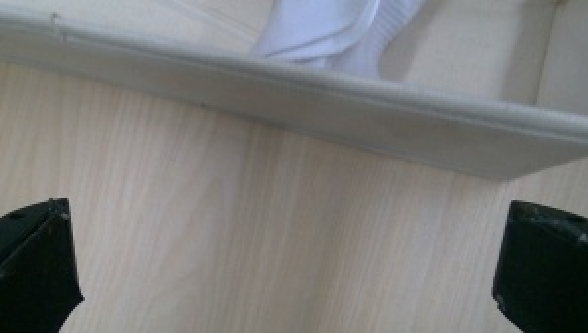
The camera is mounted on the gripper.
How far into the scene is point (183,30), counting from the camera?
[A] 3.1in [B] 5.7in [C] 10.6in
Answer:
C
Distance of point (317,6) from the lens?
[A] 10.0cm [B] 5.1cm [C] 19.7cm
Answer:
C
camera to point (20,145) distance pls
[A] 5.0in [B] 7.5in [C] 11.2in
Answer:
C
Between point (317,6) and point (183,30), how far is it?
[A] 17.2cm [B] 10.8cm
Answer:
B
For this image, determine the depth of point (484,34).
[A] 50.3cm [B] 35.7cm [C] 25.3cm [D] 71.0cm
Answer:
C
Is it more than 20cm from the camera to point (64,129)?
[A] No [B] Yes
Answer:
B
